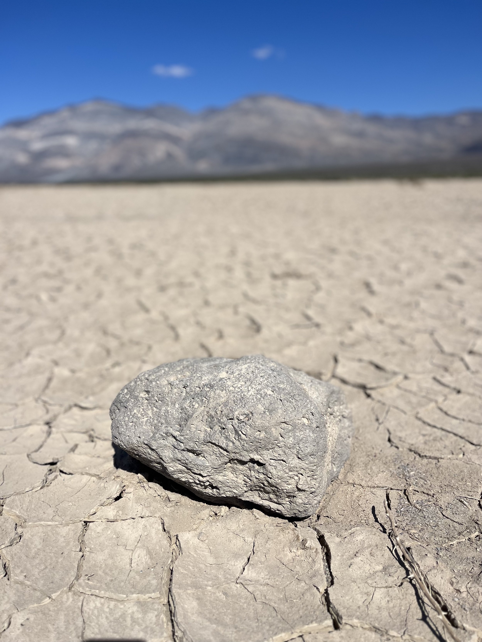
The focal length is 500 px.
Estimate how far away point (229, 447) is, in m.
0.409
